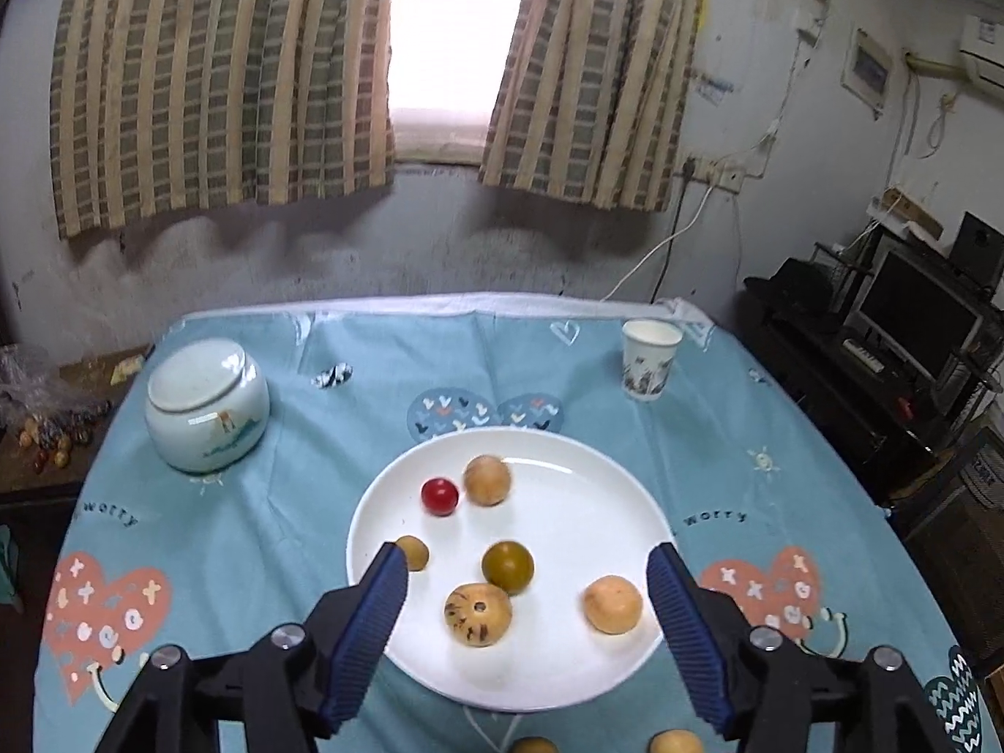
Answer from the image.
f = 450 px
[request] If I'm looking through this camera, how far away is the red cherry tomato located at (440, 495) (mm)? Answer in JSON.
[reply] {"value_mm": 353}
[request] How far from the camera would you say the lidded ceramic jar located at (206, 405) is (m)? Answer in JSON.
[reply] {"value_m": 0.321}
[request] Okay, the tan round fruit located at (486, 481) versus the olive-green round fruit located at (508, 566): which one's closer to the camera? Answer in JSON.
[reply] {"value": "olive-green round fruit"}
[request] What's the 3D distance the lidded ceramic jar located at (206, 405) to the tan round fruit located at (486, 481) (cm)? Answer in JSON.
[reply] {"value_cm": 25.9}
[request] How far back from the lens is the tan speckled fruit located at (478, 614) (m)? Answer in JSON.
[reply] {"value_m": 0.276}
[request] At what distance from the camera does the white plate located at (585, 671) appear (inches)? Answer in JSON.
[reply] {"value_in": 11.1}
